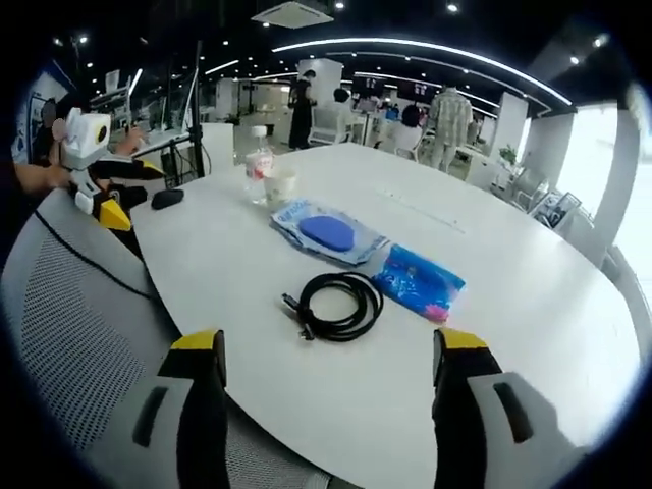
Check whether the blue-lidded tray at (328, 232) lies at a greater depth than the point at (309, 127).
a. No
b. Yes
a

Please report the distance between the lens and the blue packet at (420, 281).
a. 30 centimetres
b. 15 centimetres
a

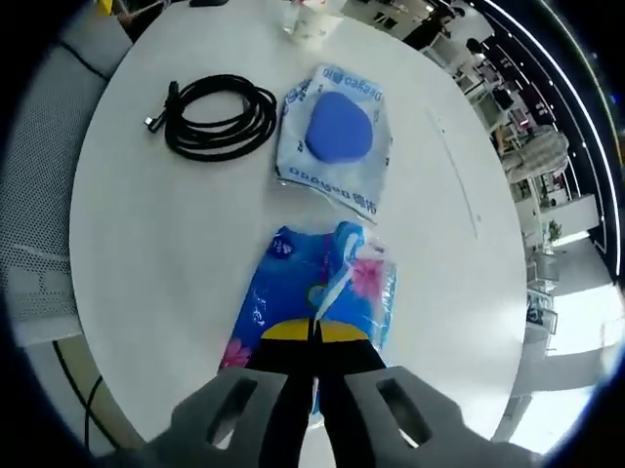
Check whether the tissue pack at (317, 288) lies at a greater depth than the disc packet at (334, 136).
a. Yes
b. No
b

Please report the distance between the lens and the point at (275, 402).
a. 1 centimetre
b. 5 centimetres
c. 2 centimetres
b

